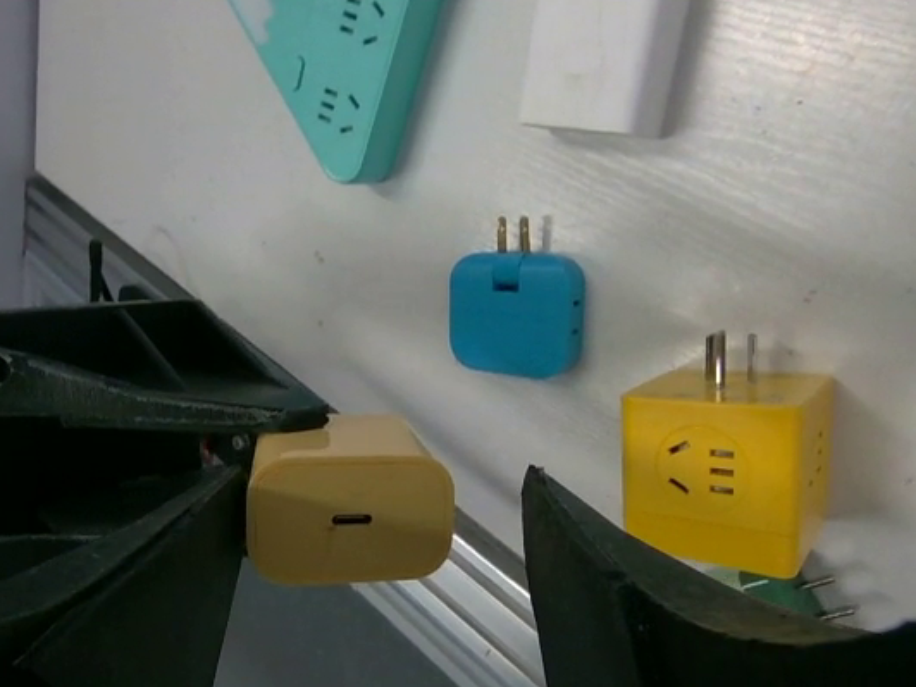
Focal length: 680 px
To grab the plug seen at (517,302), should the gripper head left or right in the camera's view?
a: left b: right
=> b
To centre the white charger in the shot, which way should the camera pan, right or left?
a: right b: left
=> a
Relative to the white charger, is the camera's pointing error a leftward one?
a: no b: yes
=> b
